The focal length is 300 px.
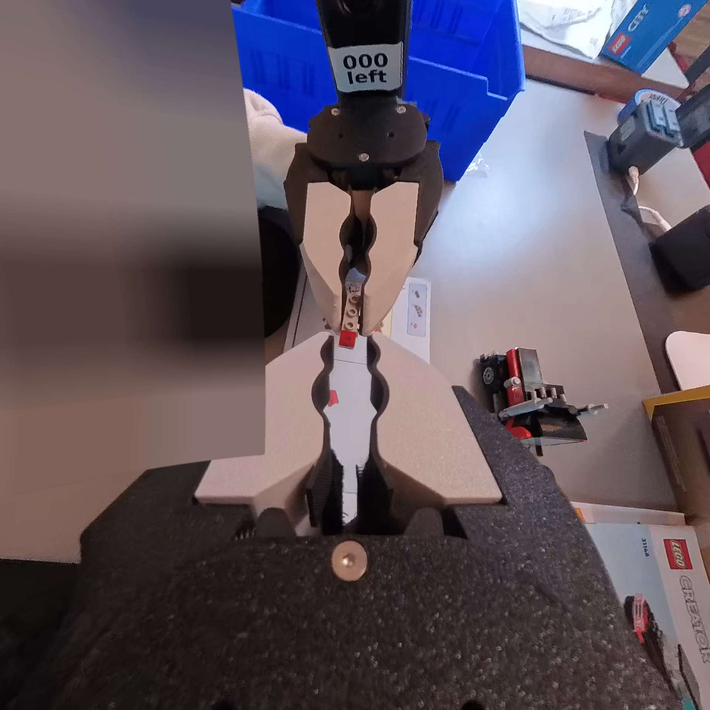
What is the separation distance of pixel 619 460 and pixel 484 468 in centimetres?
27.9

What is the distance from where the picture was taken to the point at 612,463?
255 millimetres

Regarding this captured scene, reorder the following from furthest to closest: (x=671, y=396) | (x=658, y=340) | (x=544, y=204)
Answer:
(x=544, y=204) > (x=658, y=340) > (x=671, y=396)

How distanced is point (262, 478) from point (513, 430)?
19.8 centimetres

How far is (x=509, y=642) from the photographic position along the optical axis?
0.137 feet

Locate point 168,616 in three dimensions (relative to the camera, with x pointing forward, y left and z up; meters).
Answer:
(0.043, 0.027, -0.038)

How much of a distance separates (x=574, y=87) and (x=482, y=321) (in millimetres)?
502

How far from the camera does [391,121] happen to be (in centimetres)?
17.9

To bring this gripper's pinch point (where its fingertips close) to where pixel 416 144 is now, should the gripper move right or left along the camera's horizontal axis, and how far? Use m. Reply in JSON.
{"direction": "right", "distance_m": 0.038}

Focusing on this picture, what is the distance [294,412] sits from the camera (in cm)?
8.4

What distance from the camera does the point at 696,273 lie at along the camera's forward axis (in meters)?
0.336

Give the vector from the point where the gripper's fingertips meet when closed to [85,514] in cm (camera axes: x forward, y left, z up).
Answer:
(4.2, 16.7, -10.8)

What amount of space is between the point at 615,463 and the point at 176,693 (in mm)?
333

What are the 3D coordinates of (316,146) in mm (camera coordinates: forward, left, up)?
(179, 23, 125)

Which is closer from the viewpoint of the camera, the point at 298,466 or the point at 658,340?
the point at 298,466

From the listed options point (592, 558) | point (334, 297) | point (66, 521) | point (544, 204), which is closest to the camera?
point (592, 558)

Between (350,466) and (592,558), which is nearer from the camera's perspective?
(592,558)

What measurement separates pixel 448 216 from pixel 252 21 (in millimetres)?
239

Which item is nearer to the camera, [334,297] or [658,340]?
[334,297]

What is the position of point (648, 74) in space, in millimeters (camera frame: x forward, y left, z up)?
(471, -463, 444)

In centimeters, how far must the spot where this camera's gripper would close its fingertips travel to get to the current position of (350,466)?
11.8

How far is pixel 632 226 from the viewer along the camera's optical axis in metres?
0.378

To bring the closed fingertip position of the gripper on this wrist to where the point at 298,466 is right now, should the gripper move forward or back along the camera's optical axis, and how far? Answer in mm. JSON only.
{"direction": "back", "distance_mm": 75}

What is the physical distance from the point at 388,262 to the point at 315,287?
0.137 feet

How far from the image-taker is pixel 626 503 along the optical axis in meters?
0.244

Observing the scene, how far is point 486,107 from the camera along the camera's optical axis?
0.895 feet

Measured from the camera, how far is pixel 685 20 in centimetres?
40.7
